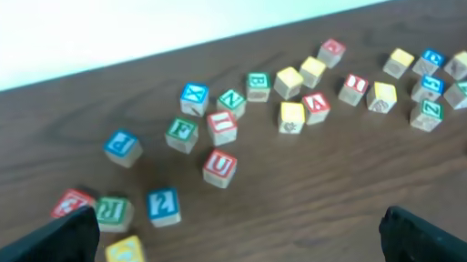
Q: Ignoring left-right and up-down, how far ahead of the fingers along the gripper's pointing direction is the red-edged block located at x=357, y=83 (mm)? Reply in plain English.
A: In the gripper's forward direction, the gap from the tips to the red-edged block located at x=357, y=83 measures 340 mm.
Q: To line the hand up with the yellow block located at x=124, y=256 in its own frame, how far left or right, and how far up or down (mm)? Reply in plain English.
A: The alignment correction needed for the yellow block located at x=124, y=256 in the gripper frame is 107 mm left and 168 mm down.
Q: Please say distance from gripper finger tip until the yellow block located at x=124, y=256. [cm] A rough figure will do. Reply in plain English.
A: Straight-line range from the fingertips to the yellow block located at x=124, y=256: 23 cm.
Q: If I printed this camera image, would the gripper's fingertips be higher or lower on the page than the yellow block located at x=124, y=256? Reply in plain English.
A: The gripper's fingertips are higher in the camera image.
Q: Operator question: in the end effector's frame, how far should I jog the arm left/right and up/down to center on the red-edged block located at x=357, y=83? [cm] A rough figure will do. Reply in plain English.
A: To center the red-edged block located at x=357, y=83 on the tool axis, the gripper moves 18 cm right and 7 cm down.
